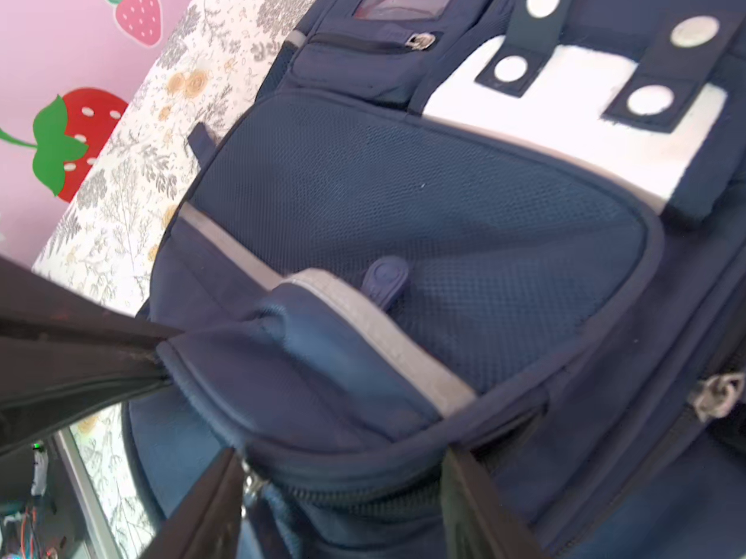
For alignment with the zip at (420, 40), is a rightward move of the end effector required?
yep
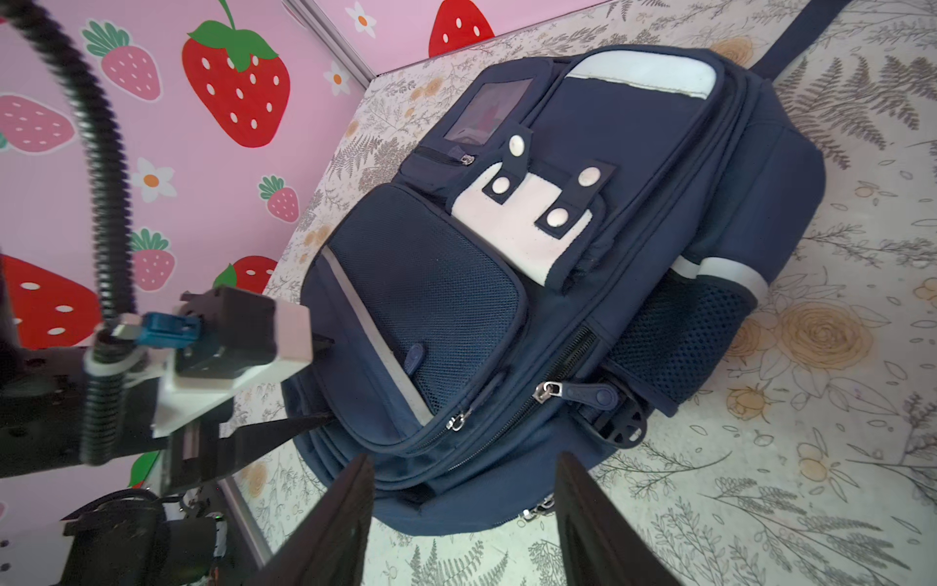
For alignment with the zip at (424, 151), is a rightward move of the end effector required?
nope
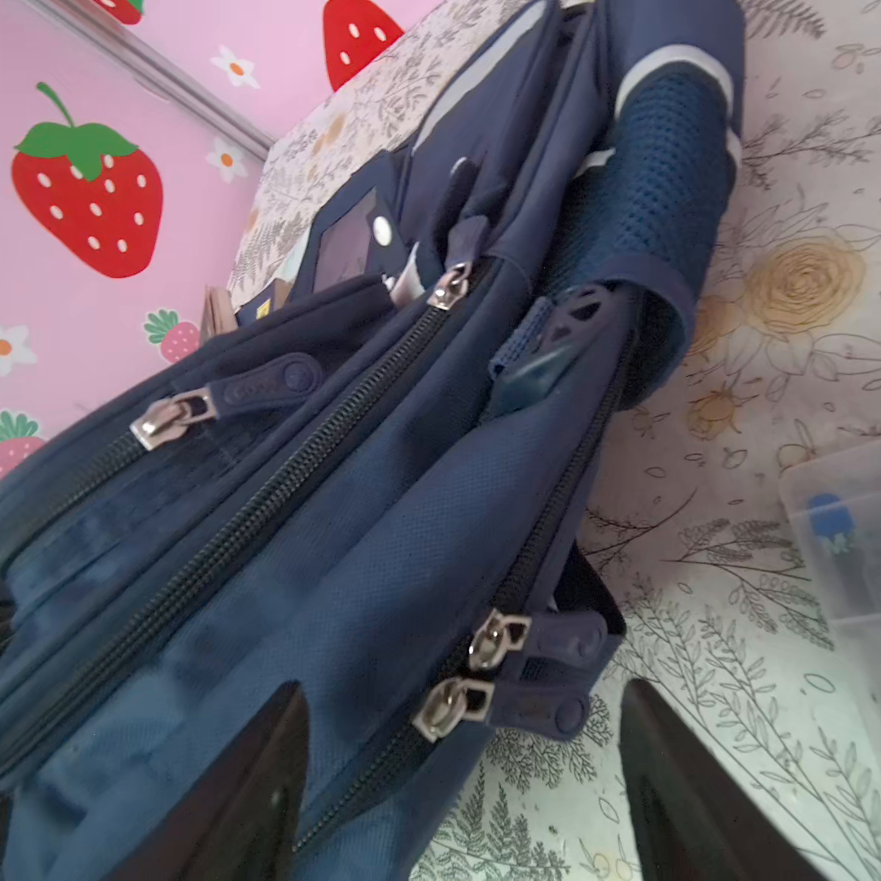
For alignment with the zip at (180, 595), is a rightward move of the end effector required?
nope
